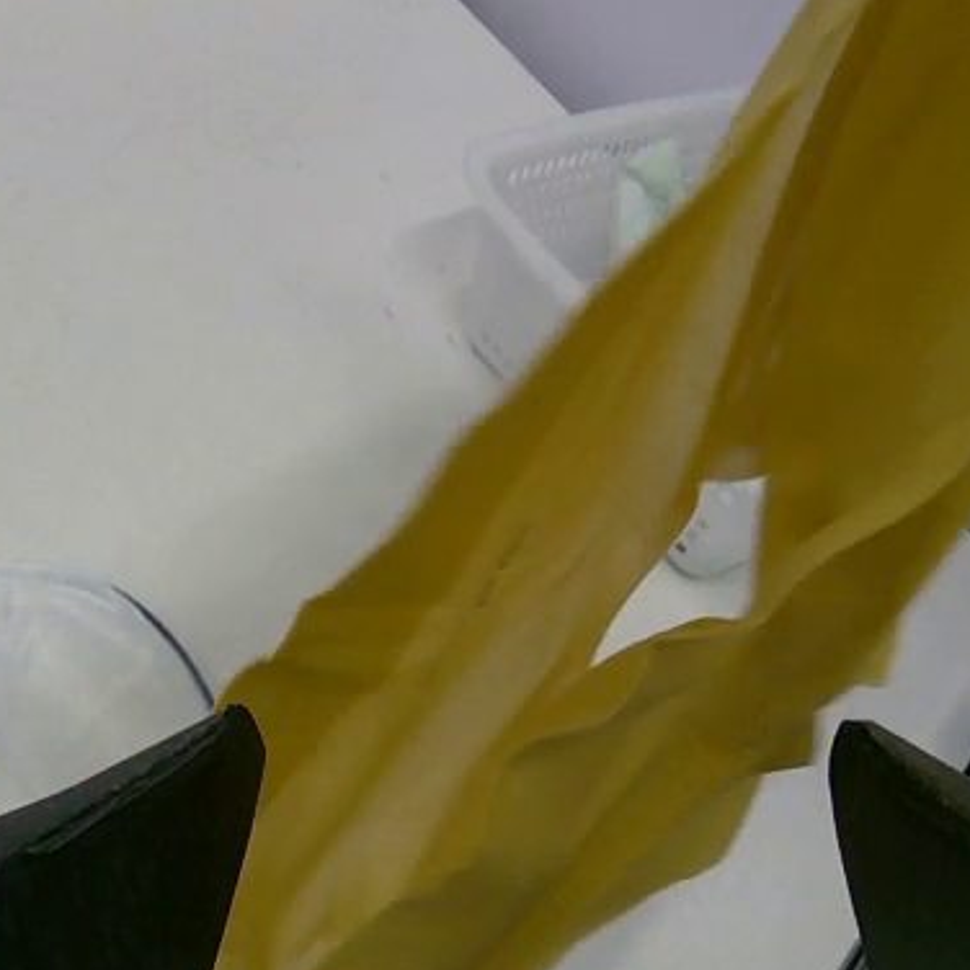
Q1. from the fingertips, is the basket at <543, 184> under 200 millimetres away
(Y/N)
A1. N

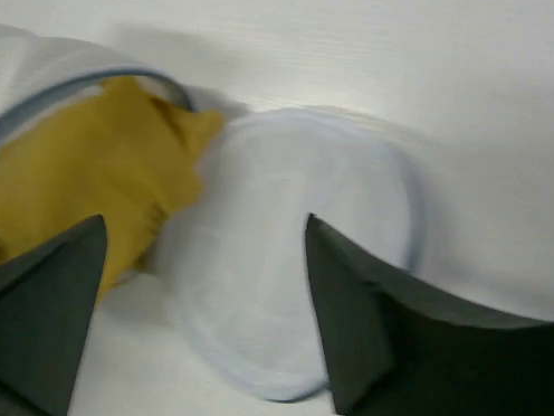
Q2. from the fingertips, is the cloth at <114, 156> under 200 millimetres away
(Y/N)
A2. Y

